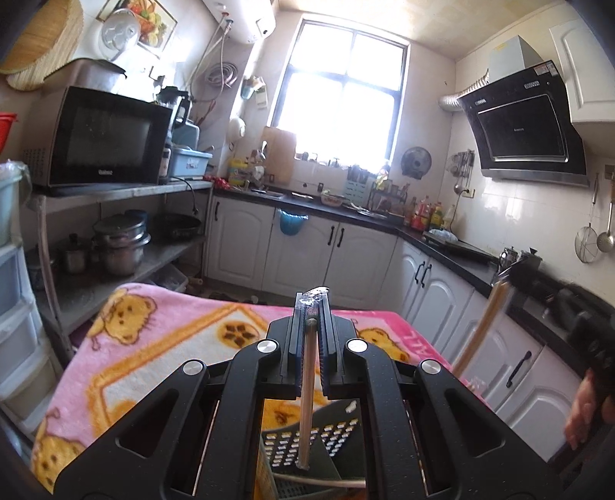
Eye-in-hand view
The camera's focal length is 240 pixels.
Of the surface at (x=195, y=97) and the surface at (x=143, y=126), the camera is closer to the surface at (x=143, y=126).
Of the surface at (x=332, y=422) and the surface at (x=194, y=288), the camera is closer to the surface at (x=332, y=422).
Out of the surface at (x=392, y=224) and the surface at (x=391, y=120), the one further from the camera is the surface at (x=391, y=120).
Looking through the camera, the surface at (x=356, y=66) is about 1.8 m away.
